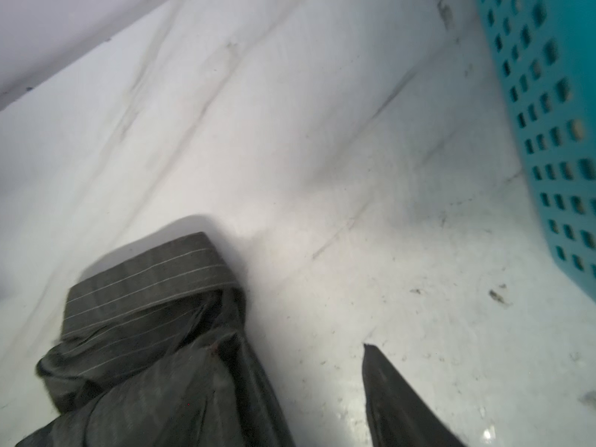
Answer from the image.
How far left/right must the TCP travel to sit in line with the teal basket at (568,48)?
Options: right by 7.8 cm | left by 7.8 cm
right by 7.8 cm
How far left/right must the TCP travel to sit in line with the cloth at (151,373)?
Options: left by 8.5 cm | right by 8.5 cm
left by 8.5 cm
how far forward must the claw go to be level with the cloth at (151,373)
Options: 4.1 cm | 6.9 cm
4.1 cm
